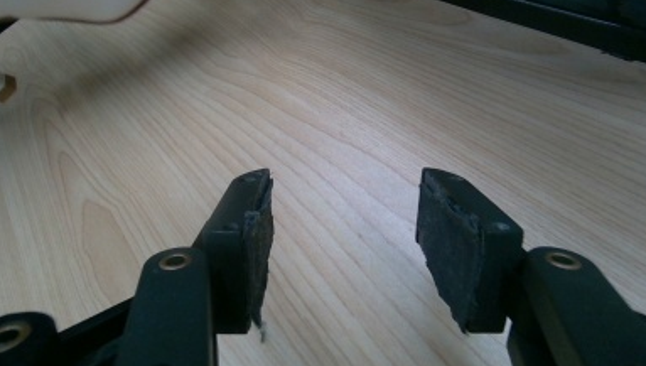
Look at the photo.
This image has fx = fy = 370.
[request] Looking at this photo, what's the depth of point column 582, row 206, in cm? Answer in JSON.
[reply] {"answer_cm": 13.5}
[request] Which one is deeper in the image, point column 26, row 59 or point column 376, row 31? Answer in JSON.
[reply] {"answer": "point column 26, row 59"}
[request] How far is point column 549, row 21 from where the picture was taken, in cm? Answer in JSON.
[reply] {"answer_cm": 17.3}
